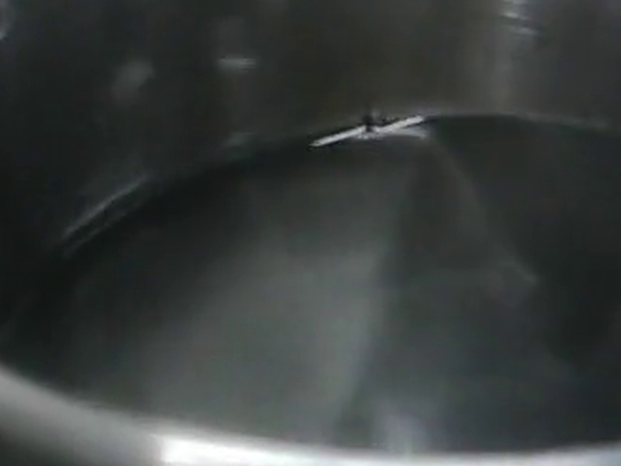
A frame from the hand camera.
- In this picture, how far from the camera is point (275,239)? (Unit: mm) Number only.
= 141
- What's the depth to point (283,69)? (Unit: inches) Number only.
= 5.4
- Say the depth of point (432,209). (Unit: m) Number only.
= 0.141
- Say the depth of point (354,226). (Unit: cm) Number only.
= 14.2
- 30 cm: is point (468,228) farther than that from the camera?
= no
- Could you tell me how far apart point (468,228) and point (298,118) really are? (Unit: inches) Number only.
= 1.2
